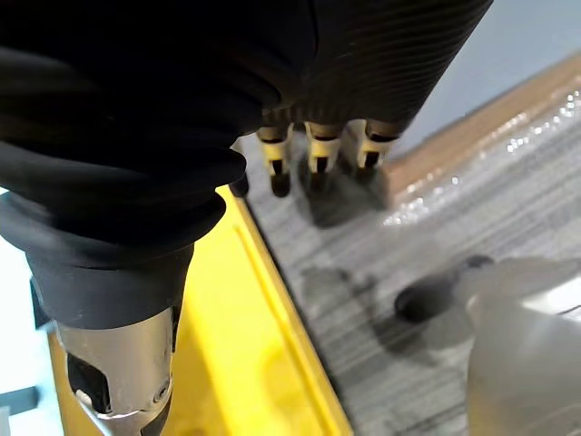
<question>is the grey floor @ (472,218) further away than 700 mm from cam</question>
<answer>Nope.</answer>
<question>Compute the depth of the surface at (220,203) in camera coordinates. Report lengths in mm. No need to be exact. Number only.</question>
<answer>69</answer>
<question>Range to the surface at (517,104)? Report lengths in mm. No need to be exact. Number only.</question>
<answer>430</answer>
<question>camera to the surface at (307,55) distance pls
Report lengths in mm. No need to be exact. Number only.</question>
<answer>61</answer>
<question>Is the surface at (550,312) at a shallower depth than the surface at (493,233)?</question>
<answer>Yep.</answer>
<question>Judging by depth only, is the surface at (121,353) nearer to the viewer than the surface at (559,414)?</question>
<answer>Yep.</answer>
